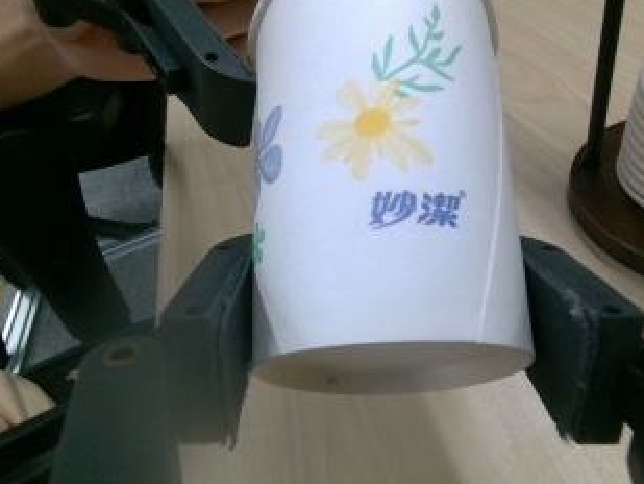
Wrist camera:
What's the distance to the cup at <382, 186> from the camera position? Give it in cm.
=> 6.4 cm.
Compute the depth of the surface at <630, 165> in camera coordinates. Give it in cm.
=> 18.2 cm.
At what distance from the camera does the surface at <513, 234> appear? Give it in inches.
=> 2.8 in.
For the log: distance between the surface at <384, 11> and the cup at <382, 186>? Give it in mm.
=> 29 mm.
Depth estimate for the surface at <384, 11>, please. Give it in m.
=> 0.071 m.
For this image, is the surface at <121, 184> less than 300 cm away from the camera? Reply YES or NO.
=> YES.
